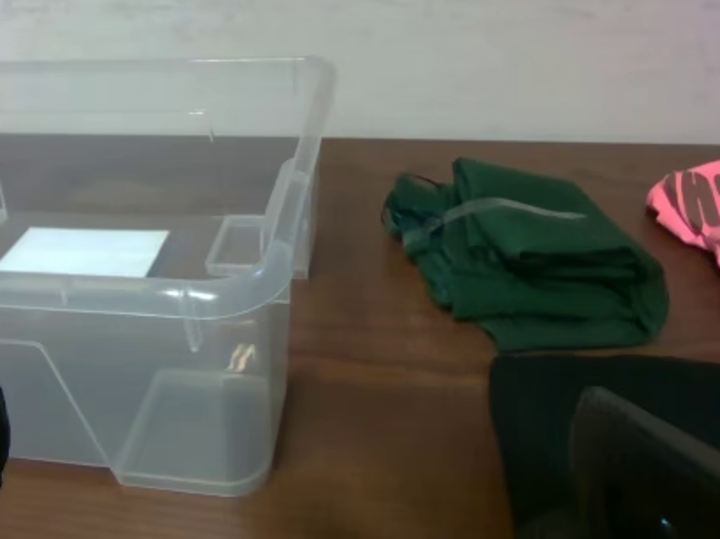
What is the depth value of the dark cloth @ (532,267)? Roughly is fine. 34 centimetres
What would you say the width of the dark cloth @ (532,267) is? Roughly is fine. 16 centimetres
